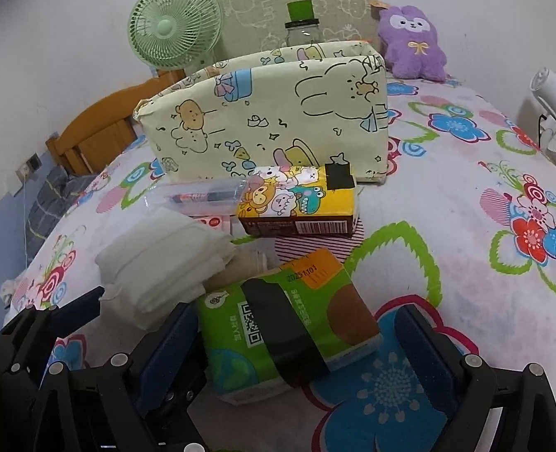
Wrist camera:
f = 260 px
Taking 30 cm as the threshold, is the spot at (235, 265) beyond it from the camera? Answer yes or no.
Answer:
no
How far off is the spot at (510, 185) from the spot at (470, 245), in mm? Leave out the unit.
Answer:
95
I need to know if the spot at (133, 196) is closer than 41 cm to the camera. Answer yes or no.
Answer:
yes
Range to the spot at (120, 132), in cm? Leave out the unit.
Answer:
79.0
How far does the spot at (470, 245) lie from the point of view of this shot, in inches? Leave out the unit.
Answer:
4.9
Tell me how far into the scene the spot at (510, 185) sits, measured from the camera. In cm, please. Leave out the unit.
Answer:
14.9
